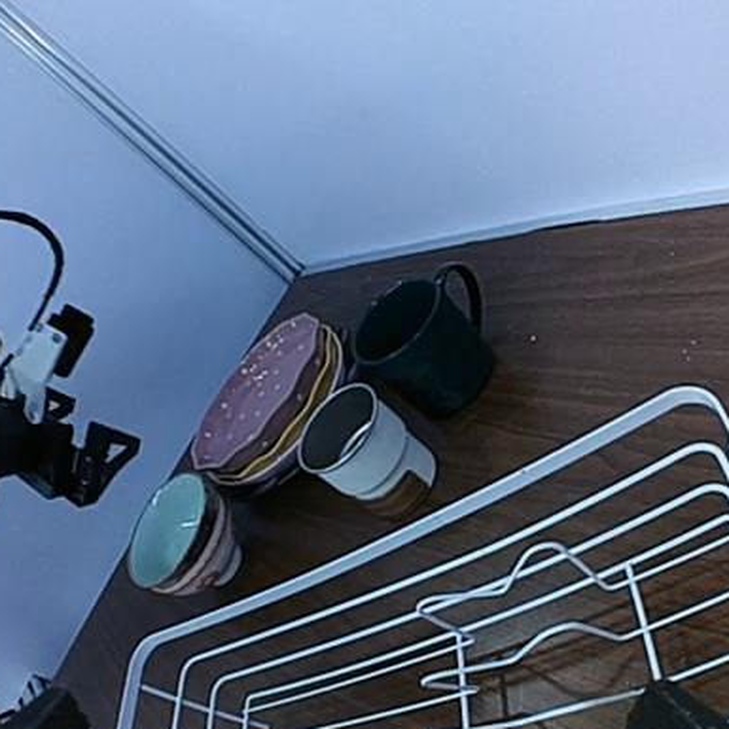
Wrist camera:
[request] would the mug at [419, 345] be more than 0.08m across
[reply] Yes.
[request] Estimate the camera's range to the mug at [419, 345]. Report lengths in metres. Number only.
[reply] 0.474
